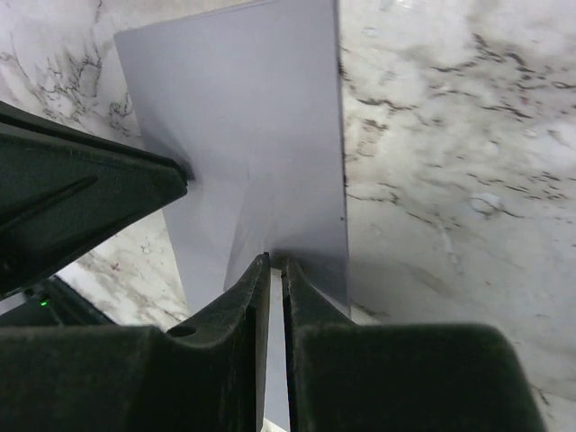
Pixel (x=476, y=256) lies at roughly one hundred six millimetres from the camera.
Along the camera's viewing axis, pixel (x=123, y=408) is thirty-four millimetres out.
Pixel (x=540, y=58) is at a depth of eighty millimetres.
The real-world distance between pixel (x=539, y=317) and pixel (x=96, y=104) is approximately two hundred nineteen millimetres.
Pixel (x=499, y=17) appears at a camera distance of eighty-one millimetres.
The additional distance from the camera to pixel (x=34, y=302), beyond pixel (x=539, y=317), is two hundred fifty-seven millimetres.
The distance from the camera to pixel (x=96, y=104) is one hundred ninety millimetres.
The distance from pixel (x=476, y=256) to pixel (x=123, y=408) is one hundred two millimetres.
